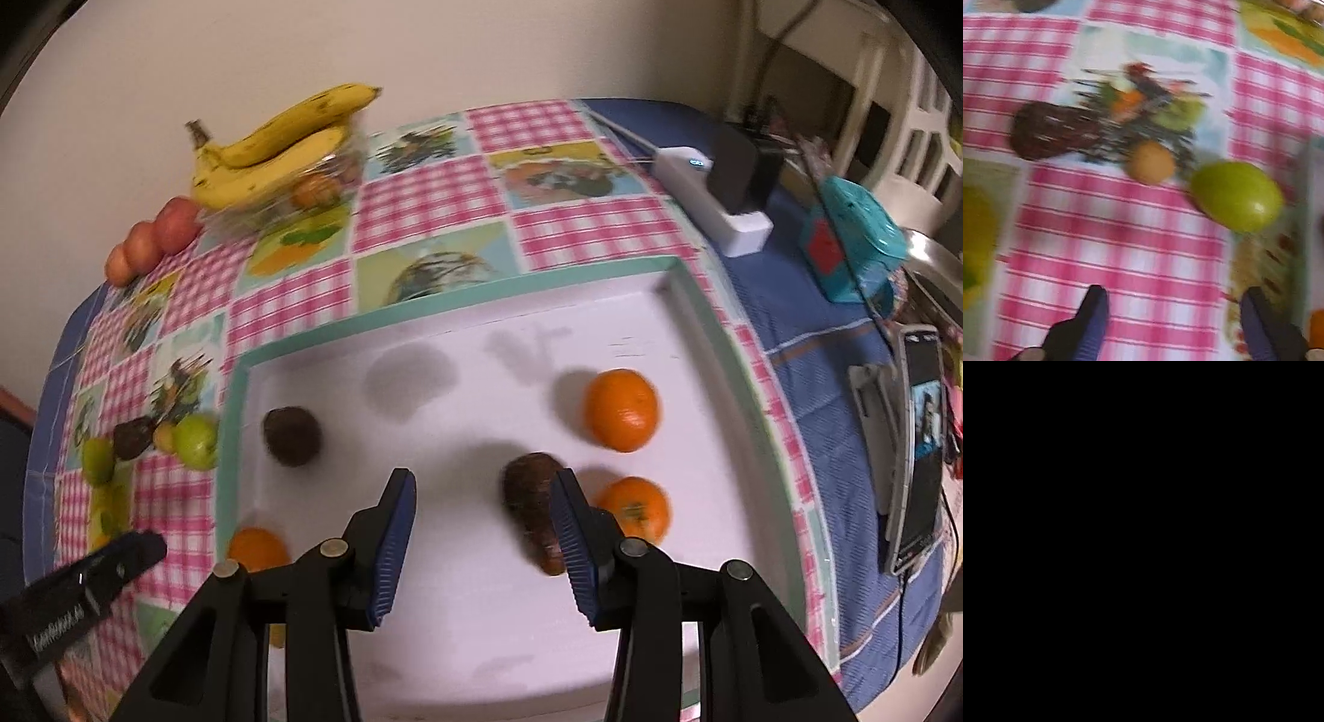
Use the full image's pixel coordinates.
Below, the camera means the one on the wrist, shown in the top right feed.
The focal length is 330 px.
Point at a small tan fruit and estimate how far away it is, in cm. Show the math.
Location: (1150, 163)
Edges: (1129, 153), (1174, 175)
Span in pixels = √((1174 - 1129)² + (175 - 153)²) = 50 px
Actual span ≈ 2.8 cm
Distance = focal length · actual span / span in pixels = 330 · 2.8 / 50 = 18.5 cm
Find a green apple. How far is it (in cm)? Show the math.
Location: (1237, 194)
Edges: (1195, 169), (1277, 219)
Span in pixels = √((1277 - 1195)² + (219 - 169)²) = 96 px
Actual span ≈ 5.4 cm
Distance = focal length · actual span / span in pixels = 330 · 5.4 / 96 = 18.6 cm
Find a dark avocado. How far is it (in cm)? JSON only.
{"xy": [1048, 137], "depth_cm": 16.9}
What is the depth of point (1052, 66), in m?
0.21
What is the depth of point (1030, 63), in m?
0.21
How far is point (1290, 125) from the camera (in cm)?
23.6
